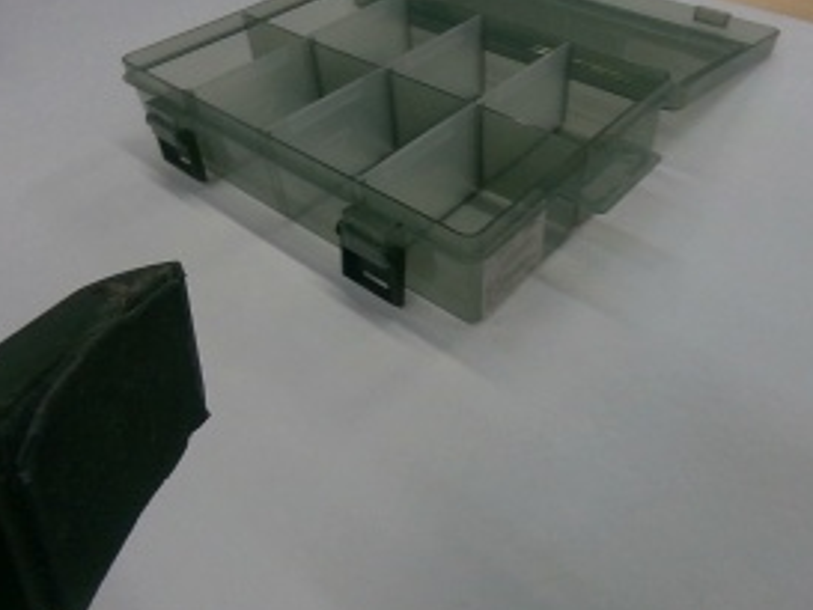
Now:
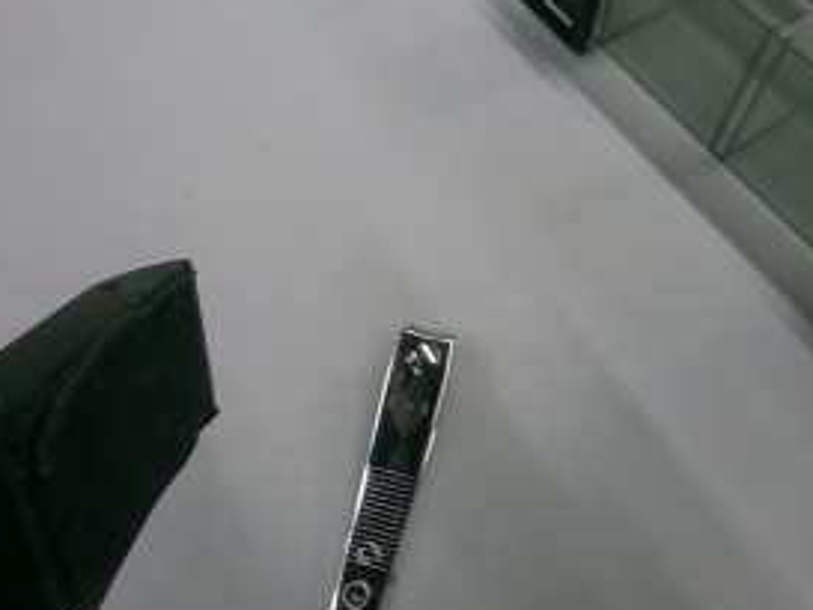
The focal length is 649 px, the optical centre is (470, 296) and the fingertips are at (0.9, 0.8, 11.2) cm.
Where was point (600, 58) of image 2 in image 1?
[221, 183]
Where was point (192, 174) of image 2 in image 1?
out of view
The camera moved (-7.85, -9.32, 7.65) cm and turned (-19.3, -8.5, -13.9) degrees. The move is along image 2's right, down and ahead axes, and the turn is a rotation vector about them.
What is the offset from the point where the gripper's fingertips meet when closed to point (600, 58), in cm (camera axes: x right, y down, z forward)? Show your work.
In image 1: (221, 183)
Lens distortion: small
With the camera's turn undone = (221, 183) rotated by (19.3, 8.5, 13.9) degrees = (365, -107)
Parallax in x = 365 - 600 = -235 px
Pixels from centre = 365 - 470 = -105 px
Depth = (focal length · move right - pixels from centre · move ahead) / parallax = (649 · (-7.85) - (-105) · 7.65) / (-235) = (-5094.65 - (-803.25)) / (-235) = -4291.4 / (-235) = 18.3 cm
Right of the camera = (x - centre x) · depth / focal length = (600 - 470) · 18.3 / 649 = 3.7 cm
Down from the camera = (y - centre y) · depth / focal length = (58 - 296) · 18.3 / 649 = -6.7 cm
Offset = (right, down, depth) - fingertips = (3.7, -6.7, 18.3) - (0.9, 0.8, 11.2) = (2.8, -7.5, 7.1) cm
Between the fingers? no
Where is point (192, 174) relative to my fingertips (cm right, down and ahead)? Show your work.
In image 1: out of view, so can't triangulate
Depth ≈ 16.4 cm
Right of the camera = (x - centre x) · depth / focal length = (192 - 470) · 16.4 / 649 = -7.0 cm
Down from the camera = (y - centre y) · depth / focal length = (174 - 296) · 16.4 / 649 = -3.1 cm
Offset = (right, down, depth) - fingertips = (-7.0, -3.1, 16.4) - (0.9, 0.8, 11.2) = (-7.9, -3.9, 5.2) cm
Between the fingers? no
